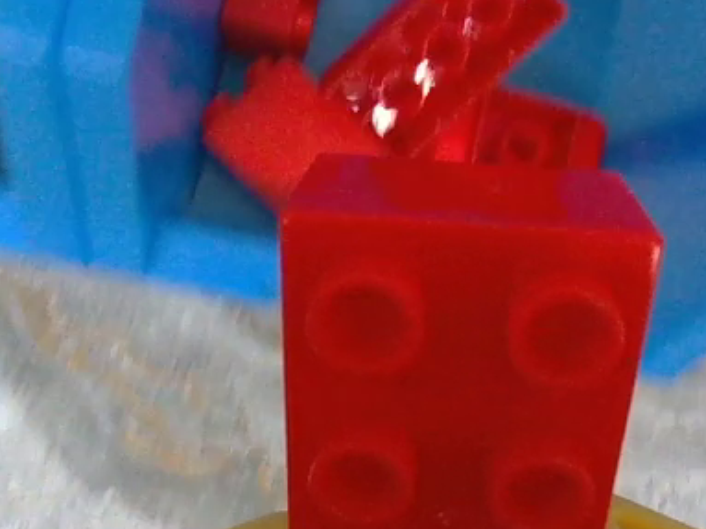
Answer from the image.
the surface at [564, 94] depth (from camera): 9in
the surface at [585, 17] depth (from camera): 9in
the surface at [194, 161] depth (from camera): 8in
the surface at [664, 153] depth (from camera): 8in
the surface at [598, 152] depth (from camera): 9in
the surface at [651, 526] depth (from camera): 3in
